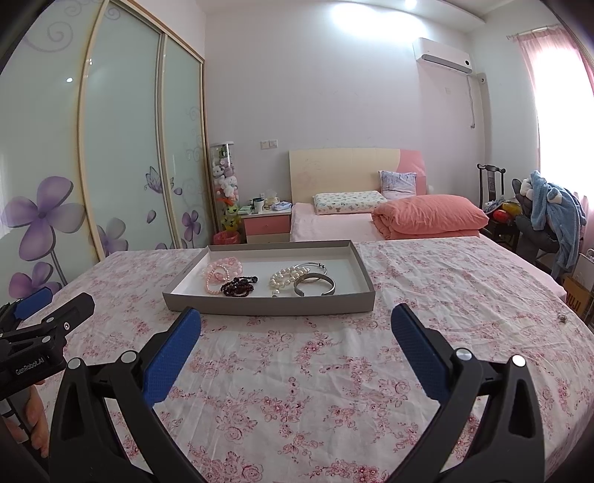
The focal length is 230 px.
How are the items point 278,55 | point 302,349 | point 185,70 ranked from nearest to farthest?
point 302,349, point 185,70, point 278,55

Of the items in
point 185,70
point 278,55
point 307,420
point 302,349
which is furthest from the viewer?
point 278,55

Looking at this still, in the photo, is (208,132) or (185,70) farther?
(208,132)

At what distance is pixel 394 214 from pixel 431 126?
1769mm

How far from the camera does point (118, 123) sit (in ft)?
2.928

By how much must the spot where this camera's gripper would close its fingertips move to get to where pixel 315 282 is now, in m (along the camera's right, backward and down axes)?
(0.031, -0.255, 0.034)

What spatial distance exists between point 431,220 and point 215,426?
1.297 metres

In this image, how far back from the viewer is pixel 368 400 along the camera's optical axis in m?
0.171

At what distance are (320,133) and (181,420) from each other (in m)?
2.382

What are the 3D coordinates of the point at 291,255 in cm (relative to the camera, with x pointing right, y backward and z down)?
(-1.1, -48.7, 3.1)

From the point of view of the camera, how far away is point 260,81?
1.939m

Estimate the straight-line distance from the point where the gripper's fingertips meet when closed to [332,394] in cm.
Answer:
12.9

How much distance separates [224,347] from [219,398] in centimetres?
7.7

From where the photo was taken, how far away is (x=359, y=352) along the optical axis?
0.234 meters

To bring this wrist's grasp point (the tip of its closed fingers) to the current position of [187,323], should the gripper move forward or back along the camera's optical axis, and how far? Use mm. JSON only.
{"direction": "back", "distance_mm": 38}

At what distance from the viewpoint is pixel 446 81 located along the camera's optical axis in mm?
1812

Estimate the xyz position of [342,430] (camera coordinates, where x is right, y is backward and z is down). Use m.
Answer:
(0.039, -0.145, 0.162)

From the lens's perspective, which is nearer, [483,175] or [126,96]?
[126,96]

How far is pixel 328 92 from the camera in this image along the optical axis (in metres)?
1.980

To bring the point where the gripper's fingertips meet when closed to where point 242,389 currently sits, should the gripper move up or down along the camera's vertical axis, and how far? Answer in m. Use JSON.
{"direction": "down", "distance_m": 0.115}

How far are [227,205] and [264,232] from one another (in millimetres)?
488

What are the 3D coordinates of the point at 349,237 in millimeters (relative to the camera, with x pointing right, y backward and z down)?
(327, -1405, -20)

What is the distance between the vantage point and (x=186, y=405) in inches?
6.53

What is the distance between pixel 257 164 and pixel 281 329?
2.199m

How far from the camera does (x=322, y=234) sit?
1.479 m

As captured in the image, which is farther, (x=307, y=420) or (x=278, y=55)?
(x=278, y=55)

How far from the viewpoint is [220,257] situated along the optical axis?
490mm
